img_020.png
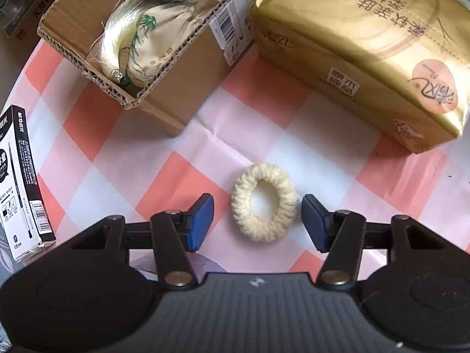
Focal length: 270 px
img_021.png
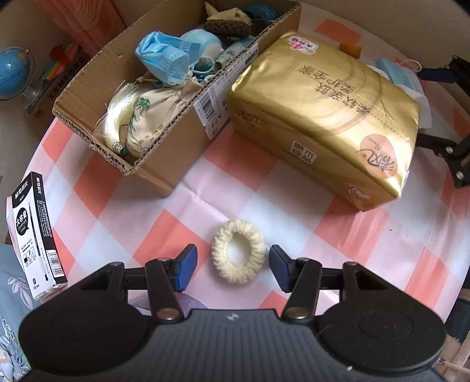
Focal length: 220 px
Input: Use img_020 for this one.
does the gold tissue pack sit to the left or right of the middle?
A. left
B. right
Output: B
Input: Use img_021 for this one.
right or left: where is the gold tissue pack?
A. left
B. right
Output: B
